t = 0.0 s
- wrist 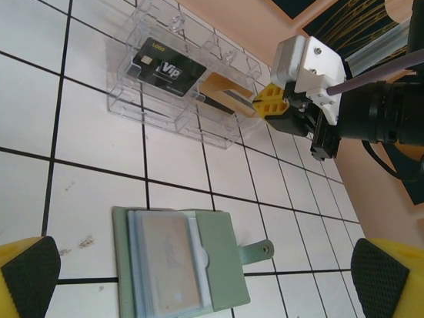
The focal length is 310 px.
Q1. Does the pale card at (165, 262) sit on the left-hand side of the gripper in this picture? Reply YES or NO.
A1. YES

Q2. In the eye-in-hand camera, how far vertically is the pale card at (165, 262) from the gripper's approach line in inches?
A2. Jog 6.2 in down.

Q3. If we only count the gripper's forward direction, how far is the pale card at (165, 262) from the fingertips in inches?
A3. Close to 5.3 in.

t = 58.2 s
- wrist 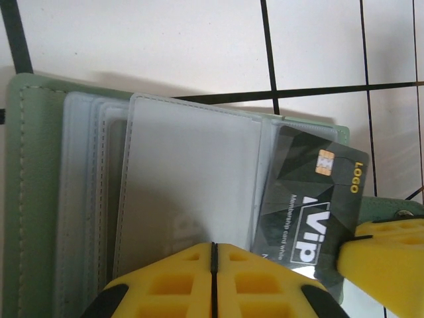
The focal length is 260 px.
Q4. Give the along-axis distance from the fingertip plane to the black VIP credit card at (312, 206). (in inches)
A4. 1.1 in from the fingertips.

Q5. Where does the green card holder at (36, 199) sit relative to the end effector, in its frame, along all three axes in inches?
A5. The green card holder at (36, 199) is 1.9 in left, 1.3 in up and 0.5 in back.

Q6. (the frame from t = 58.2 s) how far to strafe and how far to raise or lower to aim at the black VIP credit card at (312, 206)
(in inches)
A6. Correction is 1.7 in right and 0.1 in up.

